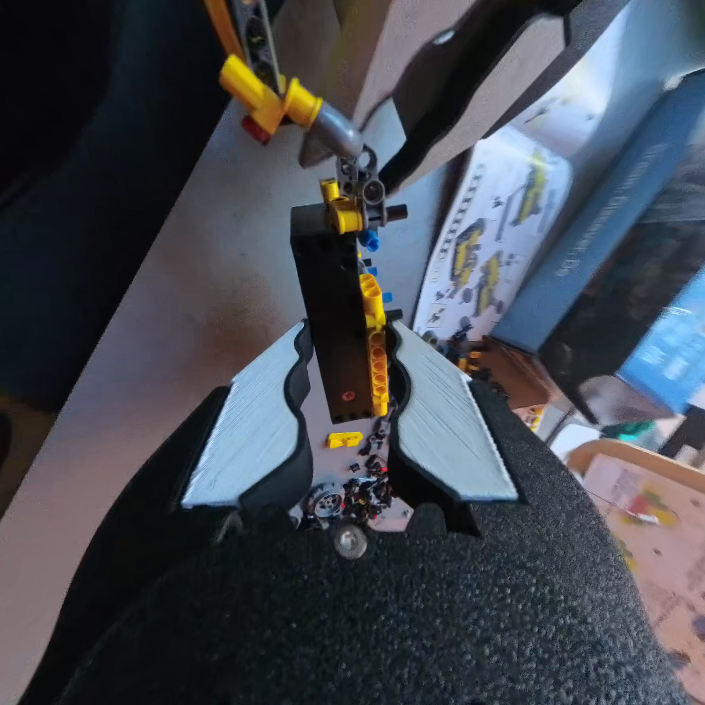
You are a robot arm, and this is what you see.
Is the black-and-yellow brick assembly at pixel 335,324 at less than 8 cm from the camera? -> no
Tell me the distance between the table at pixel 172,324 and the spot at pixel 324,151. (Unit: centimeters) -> 13.8 cm
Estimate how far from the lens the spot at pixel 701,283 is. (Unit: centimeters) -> 20.2 cm
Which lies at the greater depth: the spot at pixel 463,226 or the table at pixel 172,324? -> the spot at pixel 463,226
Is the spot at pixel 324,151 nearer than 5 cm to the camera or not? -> no
